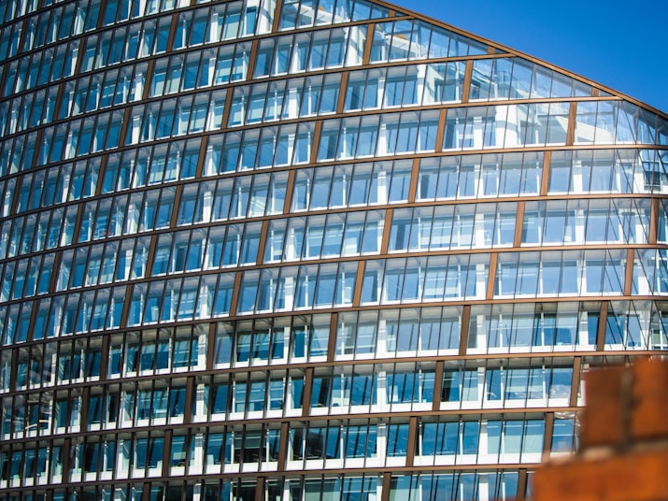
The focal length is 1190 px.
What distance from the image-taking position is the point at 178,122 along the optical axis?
2777 inches

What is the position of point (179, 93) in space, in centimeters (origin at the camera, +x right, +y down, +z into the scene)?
(-923, -937, 7088)

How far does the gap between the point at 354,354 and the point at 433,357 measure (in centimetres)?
418

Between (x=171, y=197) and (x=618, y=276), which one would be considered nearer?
(x=618, y=276)

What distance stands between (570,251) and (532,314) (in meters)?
3.61

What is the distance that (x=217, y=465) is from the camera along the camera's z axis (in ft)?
206

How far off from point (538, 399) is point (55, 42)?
41.2 metres

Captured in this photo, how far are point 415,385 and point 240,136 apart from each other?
18430 millimetres

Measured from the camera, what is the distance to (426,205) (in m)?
61.5

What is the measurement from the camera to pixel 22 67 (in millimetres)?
79803

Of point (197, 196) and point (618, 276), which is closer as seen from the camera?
point (618, 276)

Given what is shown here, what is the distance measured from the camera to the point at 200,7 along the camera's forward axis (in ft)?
236

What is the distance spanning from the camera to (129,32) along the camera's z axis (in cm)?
7476

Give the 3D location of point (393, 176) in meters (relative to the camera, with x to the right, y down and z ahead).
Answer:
(3.16, -3.93, 62.65)

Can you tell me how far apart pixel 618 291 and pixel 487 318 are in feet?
21.2

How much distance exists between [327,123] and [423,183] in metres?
6.98

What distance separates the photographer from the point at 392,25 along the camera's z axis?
64547 millimetres

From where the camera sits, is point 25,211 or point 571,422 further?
point 25,211

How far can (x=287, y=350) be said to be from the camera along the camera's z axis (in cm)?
6223

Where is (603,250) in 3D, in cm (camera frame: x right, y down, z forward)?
(1316, -2, 5797)

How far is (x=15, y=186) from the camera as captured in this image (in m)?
77.0
